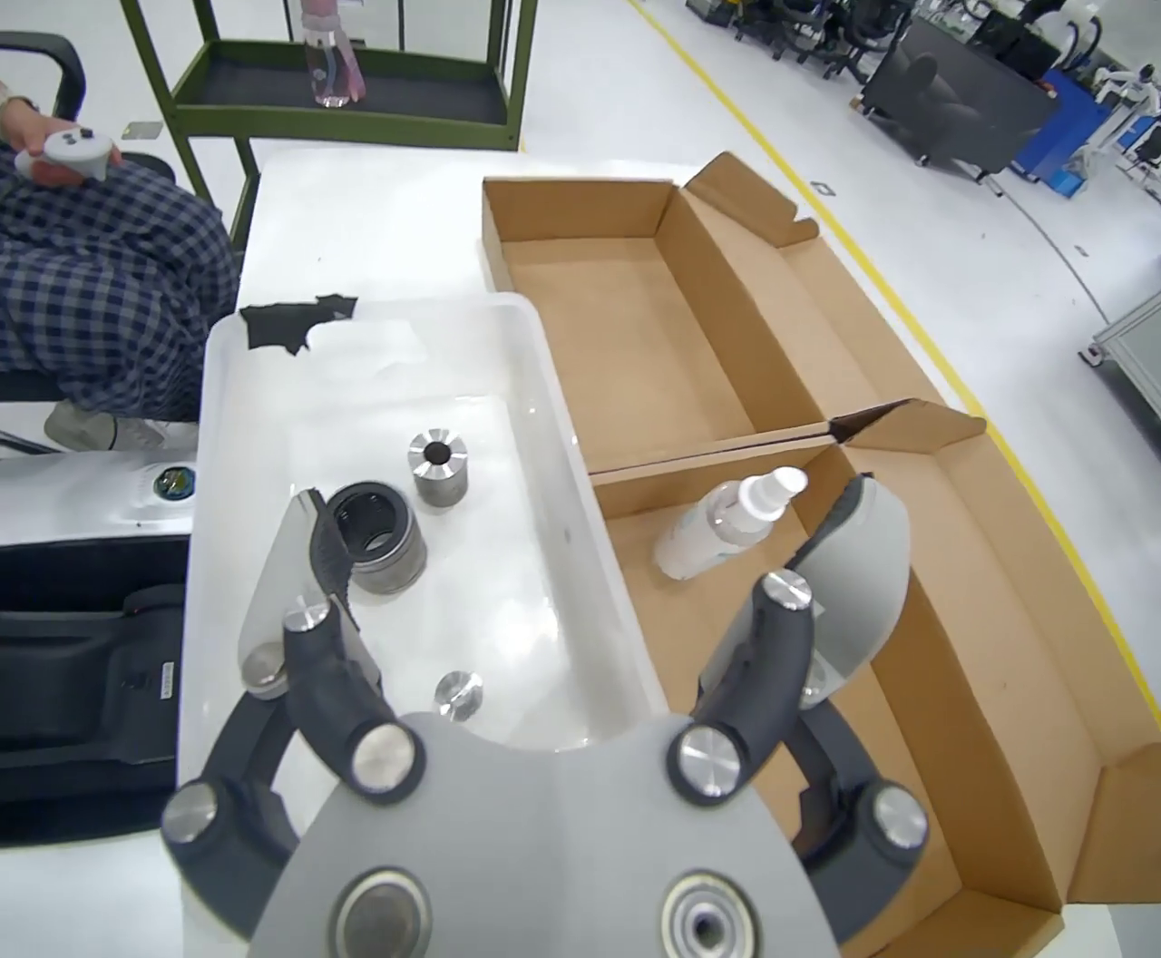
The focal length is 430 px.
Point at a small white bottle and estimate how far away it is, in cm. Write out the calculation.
Pixel: (736, 513)
Opposite edges: (715, 488), (747, 549)
Span in the image = √((747 - 715)² + (549 - 488)²) = 69 px
True span ≈ 3.9 cm
Distance = focal length × true span / span in the image = 430 × 3.9 / 69 = 24.3 cm
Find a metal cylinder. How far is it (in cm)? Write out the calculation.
Pixel: (437, 454)
Opposite edges: (438, 428), (438, 506)
Span in the image = 506 - 428 = 78 px
True span ≈ 5.5 cm
Distance = focal length × true span / span in the image = 430 × 5.5 / 78 = 30.3 cm
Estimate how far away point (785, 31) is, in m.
2.565
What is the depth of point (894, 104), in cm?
219.4
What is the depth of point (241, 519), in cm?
27.3
